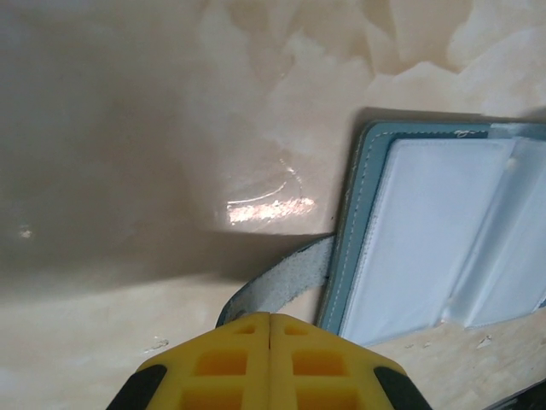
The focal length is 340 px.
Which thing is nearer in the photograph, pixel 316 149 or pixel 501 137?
pixel 316 149

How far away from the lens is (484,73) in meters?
0.114

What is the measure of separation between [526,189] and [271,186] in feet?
0.359

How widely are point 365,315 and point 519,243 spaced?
78mm

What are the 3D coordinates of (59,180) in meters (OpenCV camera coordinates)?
(-0.049, -0.006, 0.078)

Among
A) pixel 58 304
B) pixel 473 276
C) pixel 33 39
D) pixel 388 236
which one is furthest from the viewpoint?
pixel 473 276

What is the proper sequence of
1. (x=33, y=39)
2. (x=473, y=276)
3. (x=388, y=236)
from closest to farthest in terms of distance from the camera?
(x=33, y=39), (x=388, y=236), (x=473, y=276)

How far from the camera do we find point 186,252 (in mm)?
101

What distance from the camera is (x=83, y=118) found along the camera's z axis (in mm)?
74

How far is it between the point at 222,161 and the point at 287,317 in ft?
0.147

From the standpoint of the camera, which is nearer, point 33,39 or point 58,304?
point 33,39

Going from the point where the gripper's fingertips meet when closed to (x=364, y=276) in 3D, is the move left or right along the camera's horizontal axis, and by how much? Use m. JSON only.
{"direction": "right", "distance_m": 0.036}

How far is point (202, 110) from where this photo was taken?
8.4 cm

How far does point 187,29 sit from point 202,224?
5.1 cm

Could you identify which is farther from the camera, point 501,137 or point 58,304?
point 501,137

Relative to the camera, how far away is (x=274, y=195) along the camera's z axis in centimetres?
10.4

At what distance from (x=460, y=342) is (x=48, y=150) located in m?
0.236

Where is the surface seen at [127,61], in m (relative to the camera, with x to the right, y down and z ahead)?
(-0.031, -0.032, 0.073)

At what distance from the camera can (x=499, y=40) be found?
0.110m

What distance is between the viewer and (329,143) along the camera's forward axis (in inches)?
4.05

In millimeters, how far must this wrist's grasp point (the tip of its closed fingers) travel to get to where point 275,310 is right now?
25

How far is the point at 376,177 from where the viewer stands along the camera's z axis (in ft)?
0.359

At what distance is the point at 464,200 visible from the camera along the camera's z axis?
0.127 m

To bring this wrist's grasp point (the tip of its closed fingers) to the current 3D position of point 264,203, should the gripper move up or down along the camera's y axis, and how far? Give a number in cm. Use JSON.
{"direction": "up", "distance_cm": 3.6}

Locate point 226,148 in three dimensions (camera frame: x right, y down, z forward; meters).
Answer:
(-0.011, -0.016, 0.091)

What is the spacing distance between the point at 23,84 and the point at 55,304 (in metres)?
0.058

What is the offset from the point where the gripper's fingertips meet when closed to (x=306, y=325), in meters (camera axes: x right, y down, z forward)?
(0.009, -0.005, -0.011)
